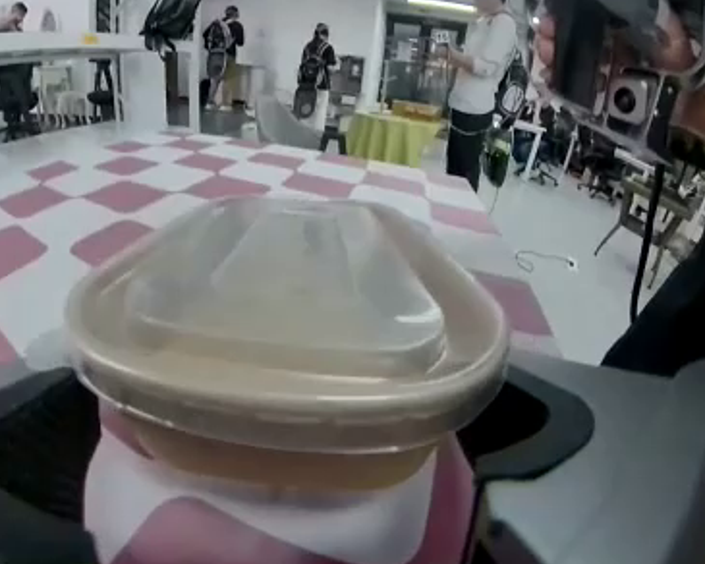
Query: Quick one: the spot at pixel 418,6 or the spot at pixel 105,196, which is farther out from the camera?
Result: the spot at pixel 418,6
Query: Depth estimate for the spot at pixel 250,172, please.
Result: 0.36 m
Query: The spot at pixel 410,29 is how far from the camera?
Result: 4.82 m
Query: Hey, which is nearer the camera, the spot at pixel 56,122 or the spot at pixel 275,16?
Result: the spot at pixel 56,122
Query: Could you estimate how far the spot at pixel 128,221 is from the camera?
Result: 0.21 m
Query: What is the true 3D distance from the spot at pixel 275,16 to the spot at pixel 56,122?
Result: 3.88 m
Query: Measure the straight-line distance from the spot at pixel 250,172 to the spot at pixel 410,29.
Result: 6.94 m
